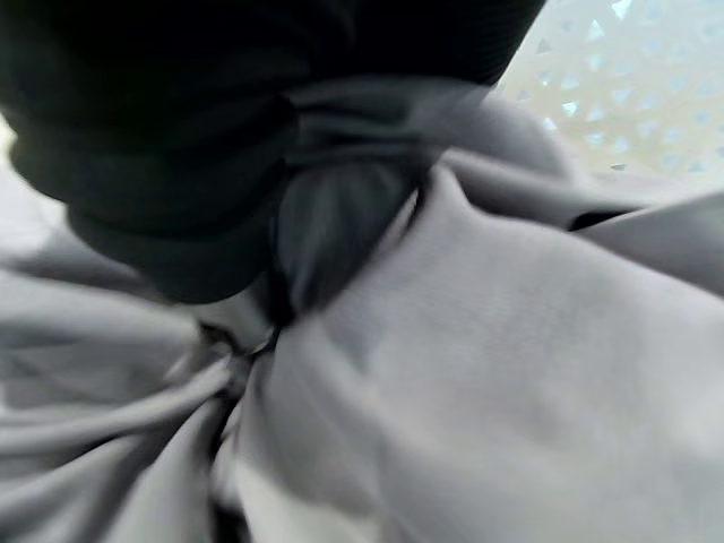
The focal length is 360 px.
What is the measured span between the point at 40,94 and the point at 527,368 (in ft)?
0.25

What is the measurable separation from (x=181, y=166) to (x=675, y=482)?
82mm

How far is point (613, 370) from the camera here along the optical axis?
6.0 cm

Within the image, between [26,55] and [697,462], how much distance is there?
0.10m

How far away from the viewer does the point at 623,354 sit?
0.200 ft

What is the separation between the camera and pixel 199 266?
0.203 ft

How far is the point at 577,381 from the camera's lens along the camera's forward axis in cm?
6.0

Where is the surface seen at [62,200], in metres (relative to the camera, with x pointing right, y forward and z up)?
(-0.040, 0.051, 0.012)

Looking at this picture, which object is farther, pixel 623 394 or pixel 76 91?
pixel 623 394

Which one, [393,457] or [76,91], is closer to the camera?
[76,91]

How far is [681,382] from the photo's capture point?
5.7cm

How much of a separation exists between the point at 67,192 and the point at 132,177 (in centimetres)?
1.1

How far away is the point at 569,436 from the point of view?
0.06m

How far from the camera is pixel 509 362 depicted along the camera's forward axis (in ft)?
0.20

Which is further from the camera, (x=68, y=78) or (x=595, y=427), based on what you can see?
(x=595, y=427)

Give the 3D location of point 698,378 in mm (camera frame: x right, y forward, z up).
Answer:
(58, 57, -15)

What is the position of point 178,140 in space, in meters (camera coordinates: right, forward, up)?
(-0.020, 0.043, 0.018)

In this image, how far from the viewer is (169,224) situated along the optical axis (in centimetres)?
5.2

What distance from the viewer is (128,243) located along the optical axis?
0.179ft
